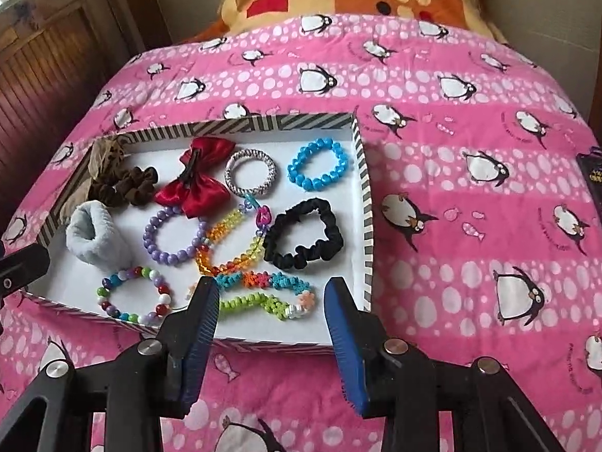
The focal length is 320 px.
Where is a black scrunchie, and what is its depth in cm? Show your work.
Location: (328, 248)
Opposite edges: (264, 249), (336, 223)
Apparent size = √((336 - 264)² + (249 - 223)²) = 77 px
True size ≈ 6.3 cm
Distance = focal length × true size / apparent size = 320 × 6.3 / 77 = 26.2 cm
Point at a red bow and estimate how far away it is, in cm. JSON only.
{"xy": [196, 192], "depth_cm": 30.2}
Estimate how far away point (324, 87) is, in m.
0.40
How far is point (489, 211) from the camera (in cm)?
24.5
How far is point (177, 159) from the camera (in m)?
0.36
